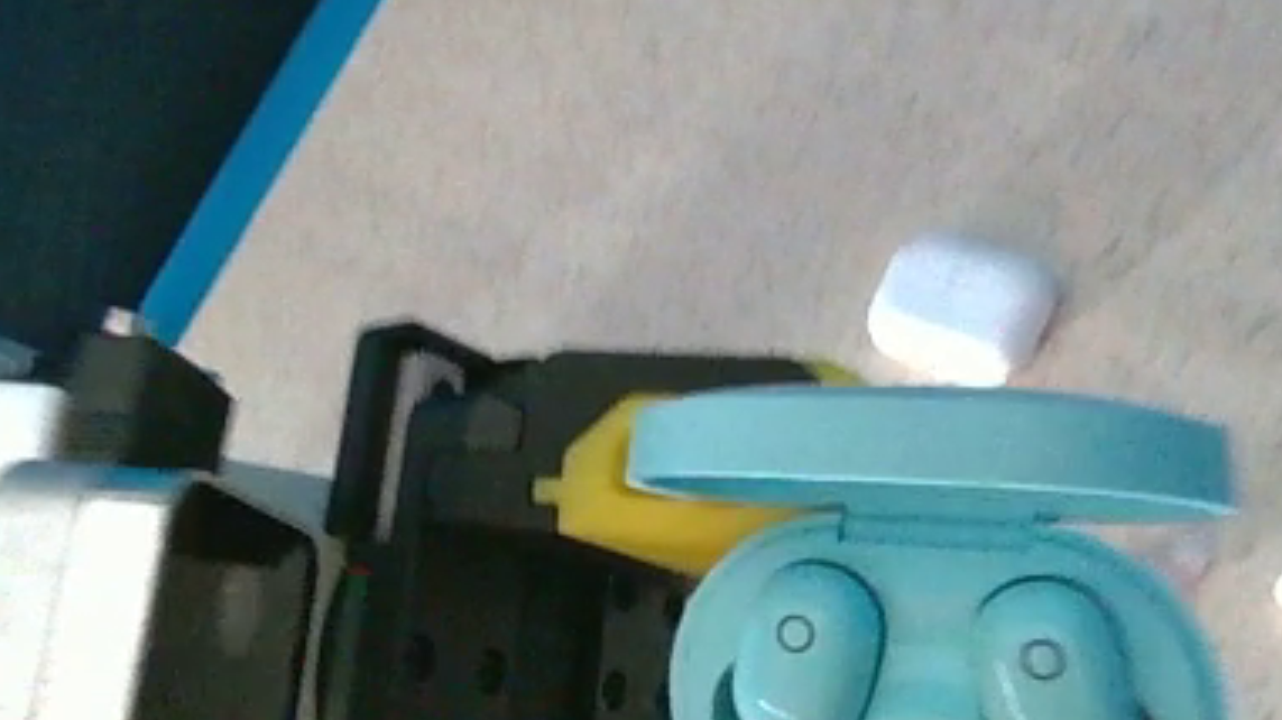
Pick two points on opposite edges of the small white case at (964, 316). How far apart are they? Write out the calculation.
Actual size ≈ 5.8 cm
Opposite edges: (875, 291), (1043, 339)
Size in pixels = sqrt((1043 - 875)^2 + (339 - 291)^2) = 175 px
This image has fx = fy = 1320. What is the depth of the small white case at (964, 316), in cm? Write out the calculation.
Distance from the camera = focal length * actual size / size in pixels = 1320 * 5.8 / 175 = 43.7 cm
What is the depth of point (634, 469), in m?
0.134
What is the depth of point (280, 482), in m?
0.192
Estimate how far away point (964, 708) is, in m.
0.138
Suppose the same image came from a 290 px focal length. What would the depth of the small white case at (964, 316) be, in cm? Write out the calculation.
Distance from the camera = focal length * actual size / size in pixels = 290 * 5.8 / 175 = 9.6 cm
